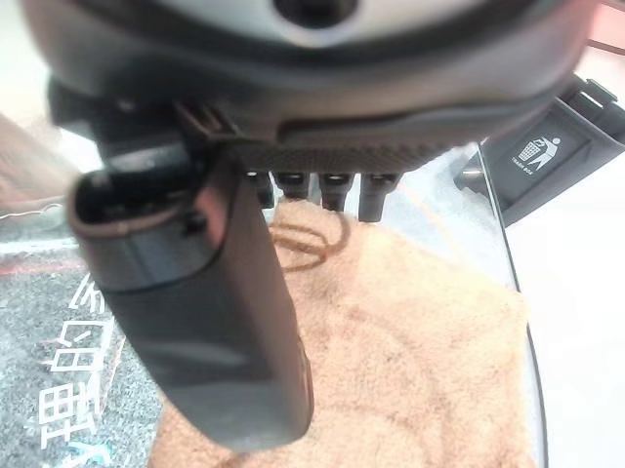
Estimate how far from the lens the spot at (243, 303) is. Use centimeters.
7.0 cm
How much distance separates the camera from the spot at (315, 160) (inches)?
2.9 in
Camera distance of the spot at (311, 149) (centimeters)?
6.8 cm
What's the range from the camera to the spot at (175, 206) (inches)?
2.2 in
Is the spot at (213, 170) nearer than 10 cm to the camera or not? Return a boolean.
true
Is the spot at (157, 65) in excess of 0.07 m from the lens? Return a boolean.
false
